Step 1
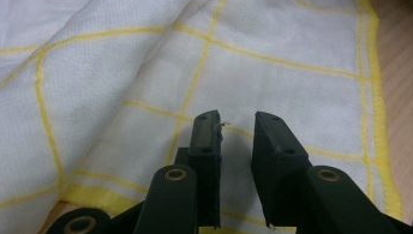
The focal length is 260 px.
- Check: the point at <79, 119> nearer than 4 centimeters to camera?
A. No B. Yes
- A
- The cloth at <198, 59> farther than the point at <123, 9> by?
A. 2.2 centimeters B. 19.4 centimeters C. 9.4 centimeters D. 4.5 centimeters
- A
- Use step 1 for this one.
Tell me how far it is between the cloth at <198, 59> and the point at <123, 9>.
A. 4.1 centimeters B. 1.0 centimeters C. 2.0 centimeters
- A
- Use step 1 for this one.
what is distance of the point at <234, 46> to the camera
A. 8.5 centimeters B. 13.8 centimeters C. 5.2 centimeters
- B
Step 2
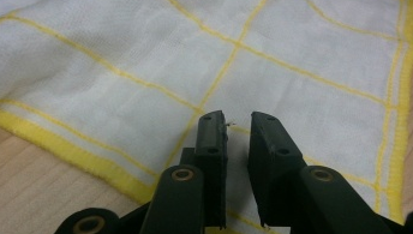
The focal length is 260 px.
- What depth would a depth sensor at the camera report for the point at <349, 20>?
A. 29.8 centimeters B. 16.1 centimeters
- B
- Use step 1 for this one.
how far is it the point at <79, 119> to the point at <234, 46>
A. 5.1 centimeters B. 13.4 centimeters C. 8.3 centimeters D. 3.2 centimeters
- C
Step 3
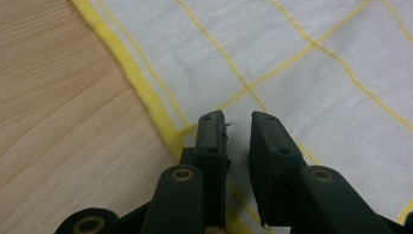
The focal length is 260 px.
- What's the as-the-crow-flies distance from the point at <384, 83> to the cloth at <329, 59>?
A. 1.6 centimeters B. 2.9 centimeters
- B
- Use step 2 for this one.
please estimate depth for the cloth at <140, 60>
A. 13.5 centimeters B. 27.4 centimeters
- A
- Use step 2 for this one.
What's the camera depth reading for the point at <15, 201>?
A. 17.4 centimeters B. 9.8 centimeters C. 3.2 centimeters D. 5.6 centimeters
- B
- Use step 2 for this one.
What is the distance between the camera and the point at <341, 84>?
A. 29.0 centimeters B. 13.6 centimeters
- B
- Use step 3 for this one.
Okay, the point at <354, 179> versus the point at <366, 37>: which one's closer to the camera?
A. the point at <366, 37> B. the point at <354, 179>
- B
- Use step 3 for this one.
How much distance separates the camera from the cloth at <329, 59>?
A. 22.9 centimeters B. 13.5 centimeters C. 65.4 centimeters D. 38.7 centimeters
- B
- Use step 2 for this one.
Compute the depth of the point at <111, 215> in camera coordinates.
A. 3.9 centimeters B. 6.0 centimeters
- B
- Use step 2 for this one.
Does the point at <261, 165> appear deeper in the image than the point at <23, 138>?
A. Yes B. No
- B
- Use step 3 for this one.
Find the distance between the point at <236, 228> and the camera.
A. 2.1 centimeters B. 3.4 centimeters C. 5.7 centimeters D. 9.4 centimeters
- D
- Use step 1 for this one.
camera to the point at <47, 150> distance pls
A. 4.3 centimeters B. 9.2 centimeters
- B
